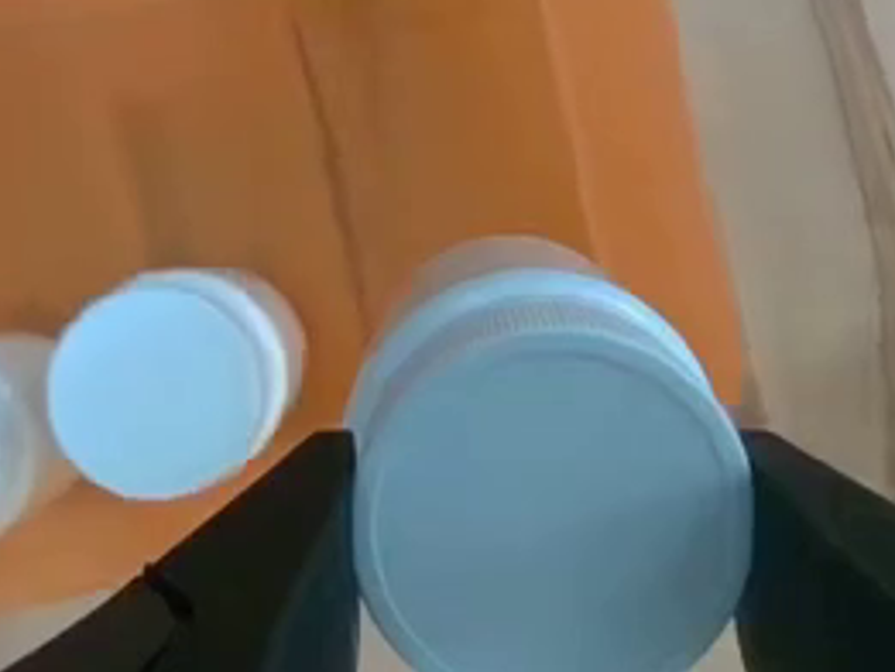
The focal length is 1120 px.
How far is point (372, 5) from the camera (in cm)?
25.7
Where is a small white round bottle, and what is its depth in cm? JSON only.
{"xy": [553, 526], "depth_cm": 9.4}
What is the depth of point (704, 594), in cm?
9.6
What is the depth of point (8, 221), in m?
0.253
